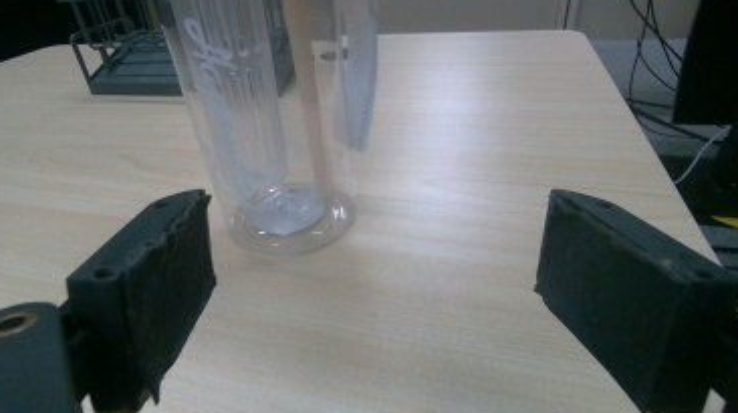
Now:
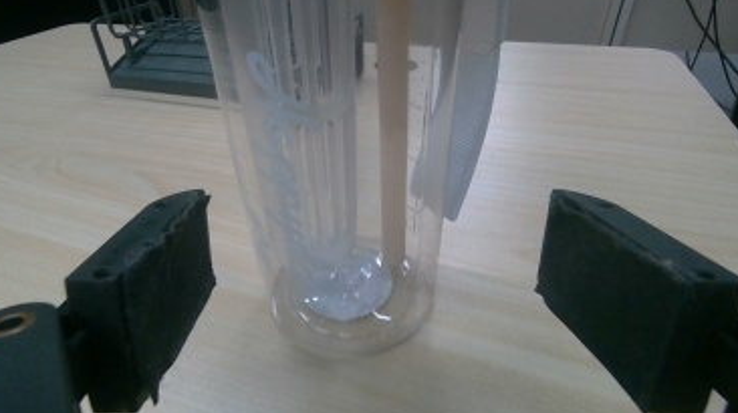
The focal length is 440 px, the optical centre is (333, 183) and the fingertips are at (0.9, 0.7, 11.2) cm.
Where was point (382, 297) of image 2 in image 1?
[314, 217]
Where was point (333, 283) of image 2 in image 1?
[276, 211]
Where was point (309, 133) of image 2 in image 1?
[237, 79]
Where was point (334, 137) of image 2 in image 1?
[257, 82]
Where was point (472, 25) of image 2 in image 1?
out of view
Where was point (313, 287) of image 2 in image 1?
[259, 213]
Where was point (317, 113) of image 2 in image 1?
[241, 60]
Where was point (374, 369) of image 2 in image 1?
[308, 263]
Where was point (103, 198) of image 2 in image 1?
[92, 175]
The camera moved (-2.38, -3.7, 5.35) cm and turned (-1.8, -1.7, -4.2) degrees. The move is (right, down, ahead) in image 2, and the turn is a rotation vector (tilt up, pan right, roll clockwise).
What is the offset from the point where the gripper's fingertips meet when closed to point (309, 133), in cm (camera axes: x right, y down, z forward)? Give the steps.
In image 1: (237, 79)
Lens distortion: small
Without the rotation = (237, 79) rotated by (1.8, 1.7, 4.2) degrees = (258, 59)
Disparity in y = 59 − 133 = -74 px
Pixels from centre = 59 − 183 = -124 px
Depth = (focal length × move down − pixels from centre × move ahead) ÷ disparity = (440 × (-3.7) − (-124) × 5.35) ÷ (-74) = (-1628 − (-663.4)) ÷ (-74) = -964.6 ÷ (-74) = 13.0 cm
Right of the camera = (x − centre x) × depth ÷ focal length = (309 − 333) × 13.0 ÷ 440 = -0.7 cm
Down from the camera = (y − centre y) × depth ÷ focal length = (133 − 183) × 13.0 ÷ 440 = -1.5 cm
Offset = (right, down, depth) − fingertips = (-0.7, -1.5, 13.0) − (0.9, 0.7, 11.2) = (-1.6, -2.2, 1.8) cm
Is that point where the fingertips would close? no
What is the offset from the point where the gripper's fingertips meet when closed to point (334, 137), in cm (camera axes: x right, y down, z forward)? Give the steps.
In image 1: (257, 82)
Lens distortion: small
Without the rotation = (257, 82) rotated by (1.8, 1.7, 4.2) degrees = (278, 63)
Disparity in y = 63 − 137 = -74 px
Pixels from centre = 63 − 183 = -120 px
Depth = (focal length × move down − pixels from centre × move ahead) ÷ disparity = (440 × (-3.7) − (-120) × 5.35) ÷ (-74) = (-1628 − (-642)) ÷ (-74) = -986 ÷ (-74) = 13.3 cm
Right of the camera = (x − centre x) × depth ÷ focal length = (334 − 333) × 13.3 ÷ 440 = 0.0 cm
Down from the camera = (y − centre y) × depth ÷ focal length = (137 − 183) × 13.3 ÷ 440 = -1.4 cm
Offset = (right, down, depth) − fingertips = (0.0, -1.4, 13.3) − (0.9, 0.7, 11.2) = (-0.9, -2.1, 2.1) cm
Is that point where the fingertips would close? no
